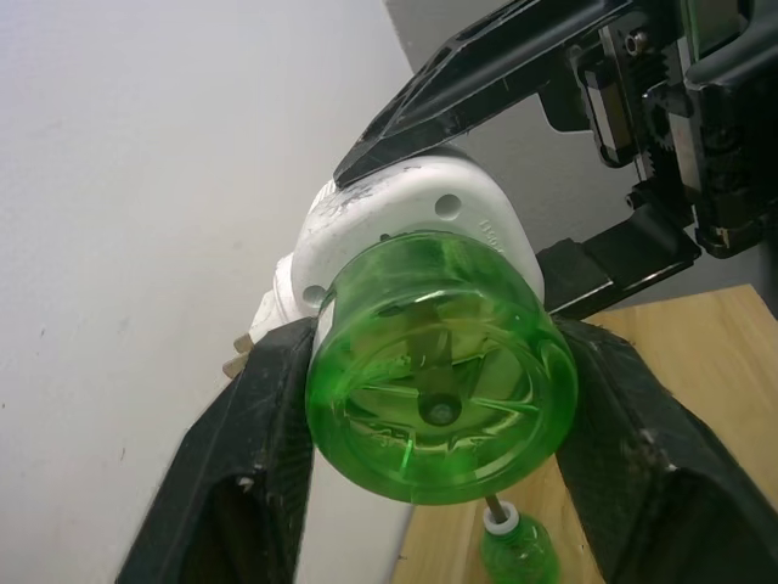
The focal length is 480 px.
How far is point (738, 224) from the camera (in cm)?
11.4
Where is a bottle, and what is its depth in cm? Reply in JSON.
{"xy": [438, 383], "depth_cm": 7.6}
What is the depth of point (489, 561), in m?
0.313
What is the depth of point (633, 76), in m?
0.102
